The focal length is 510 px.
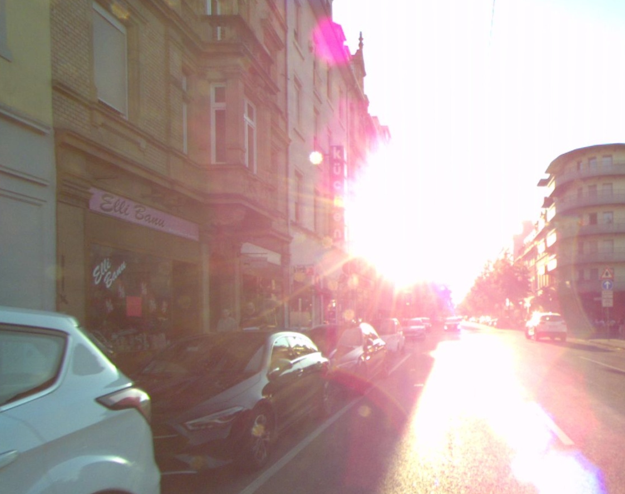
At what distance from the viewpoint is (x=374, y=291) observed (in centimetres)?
4103

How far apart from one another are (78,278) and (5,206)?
1.60 metres

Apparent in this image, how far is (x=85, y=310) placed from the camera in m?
10.2

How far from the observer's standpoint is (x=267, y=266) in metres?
15.9

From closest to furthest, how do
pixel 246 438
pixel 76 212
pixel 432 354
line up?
1. pixel 246 438
2. pixel 76 212
3. pixel 432 354

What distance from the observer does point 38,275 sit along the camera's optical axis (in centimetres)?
948

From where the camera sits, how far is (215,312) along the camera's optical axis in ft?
51.3

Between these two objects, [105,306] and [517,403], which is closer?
[517,403]

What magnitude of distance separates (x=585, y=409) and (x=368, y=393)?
5026 mm

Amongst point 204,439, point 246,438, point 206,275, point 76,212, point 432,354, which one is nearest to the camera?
point 204,439

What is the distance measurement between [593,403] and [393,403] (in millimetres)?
3823

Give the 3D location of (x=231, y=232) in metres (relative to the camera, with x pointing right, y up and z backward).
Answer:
(-1.99, 0.31, -15.47)

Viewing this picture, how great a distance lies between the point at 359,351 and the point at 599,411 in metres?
5.08

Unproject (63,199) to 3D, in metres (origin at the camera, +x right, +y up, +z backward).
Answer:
(-3.80, 0.67, -9.99)

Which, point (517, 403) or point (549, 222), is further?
point (549, 222)

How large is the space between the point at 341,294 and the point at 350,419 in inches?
746

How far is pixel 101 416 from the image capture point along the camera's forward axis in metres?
2.80

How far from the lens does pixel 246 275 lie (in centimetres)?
1675

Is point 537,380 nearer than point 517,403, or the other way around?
point 517,403

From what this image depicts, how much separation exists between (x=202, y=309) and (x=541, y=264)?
63.2 m

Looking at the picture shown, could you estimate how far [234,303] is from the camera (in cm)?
1587

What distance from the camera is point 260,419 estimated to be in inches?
222

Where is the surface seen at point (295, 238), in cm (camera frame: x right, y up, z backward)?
(-41, 28, -2183)
